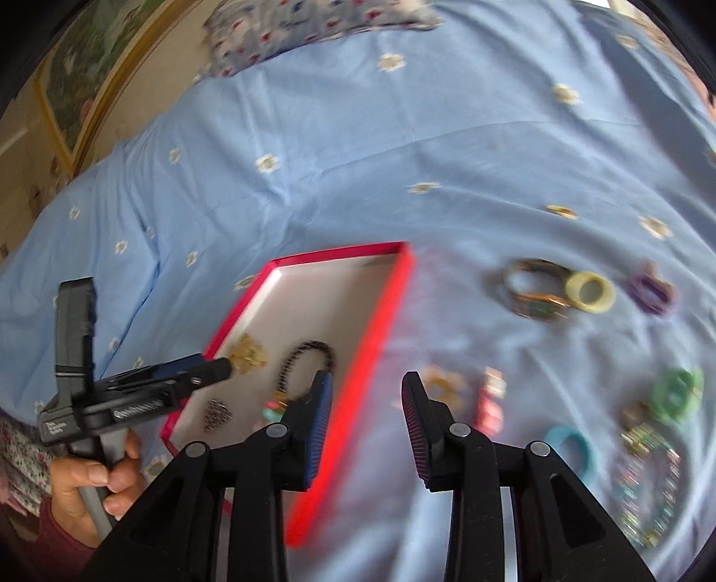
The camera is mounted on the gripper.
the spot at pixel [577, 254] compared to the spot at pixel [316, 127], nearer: The spot at pixel [577, 254]
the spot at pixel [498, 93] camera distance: 0.323 meters
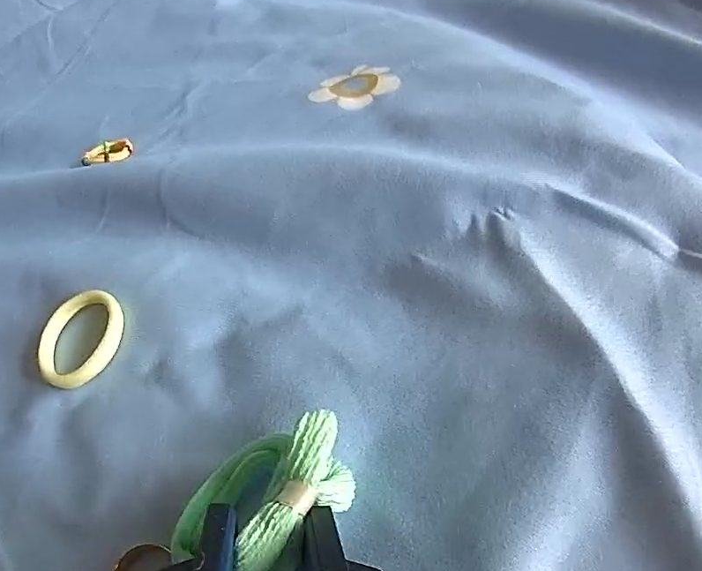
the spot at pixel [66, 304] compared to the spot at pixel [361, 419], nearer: The spot at pixel [361, 419]
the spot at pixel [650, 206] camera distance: 0.168 meters
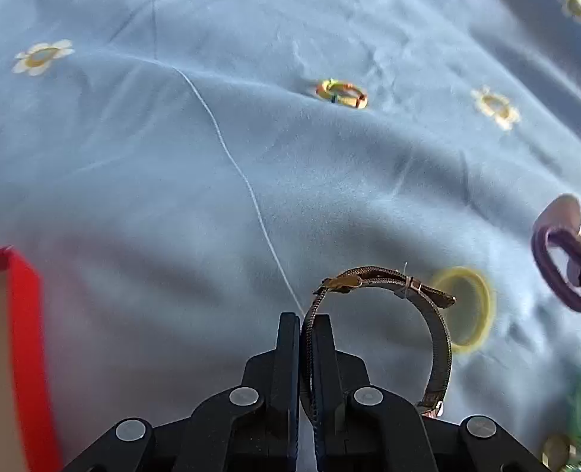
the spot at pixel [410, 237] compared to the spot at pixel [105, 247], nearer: The spot at pixel [105, 247]
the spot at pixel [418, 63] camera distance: 0.249 meters
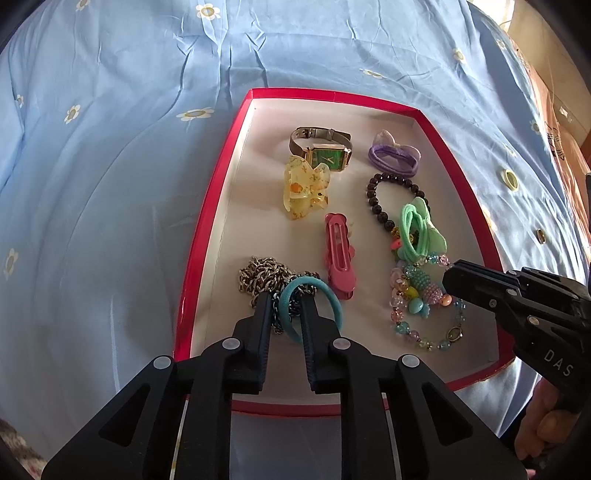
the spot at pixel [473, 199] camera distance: 0.143 meters
